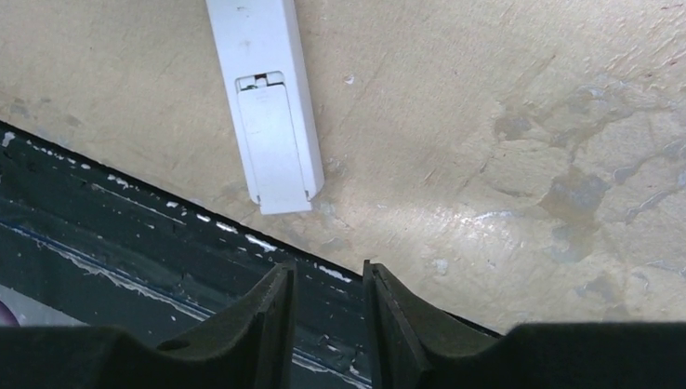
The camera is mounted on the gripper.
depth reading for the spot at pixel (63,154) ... 23.5 cm
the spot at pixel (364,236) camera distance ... 21.9 cm
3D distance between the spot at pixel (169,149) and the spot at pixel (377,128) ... 11.7 cm
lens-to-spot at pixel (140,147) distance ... 22.7 cm
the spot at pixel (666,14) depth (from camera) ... 16.6 cm
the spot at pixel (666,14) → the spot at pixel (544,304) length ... 14.2 cm
